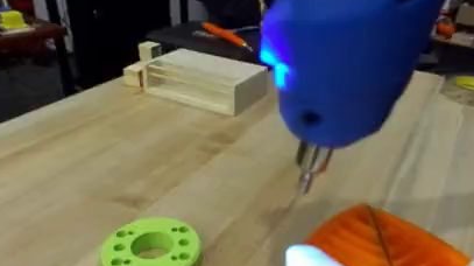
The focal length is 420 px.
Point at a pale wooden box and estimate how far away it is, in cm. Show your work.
Location: (219, 84)
Opposite edges: (144, 68), (264, 94)
Span in the image = √((264 - 144)² + (94 - 68)²) = 123 px
Actual span ≈ 21.2 cm
Depth = focal length · actual span / span in the image = 420 · 21.2 / 123 = 72.4 cm
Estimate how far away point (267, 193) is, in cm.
50.4
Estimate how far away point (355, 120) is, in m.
0.119
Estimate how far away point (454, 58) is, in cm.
206.2
